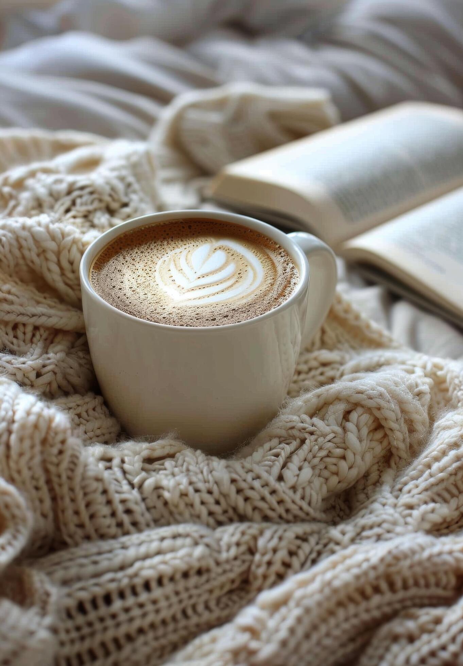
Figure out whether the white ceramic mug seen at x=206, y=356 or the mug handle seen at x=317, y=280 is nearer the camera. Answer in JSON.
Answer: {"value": "white ceramic mug"}
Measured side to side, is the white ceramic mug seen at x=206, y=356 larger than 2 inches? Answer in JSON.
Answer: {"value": true}
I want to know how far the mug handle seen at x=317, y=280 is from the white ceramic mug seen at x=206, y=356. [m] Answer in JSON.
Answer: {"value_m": 0.100}
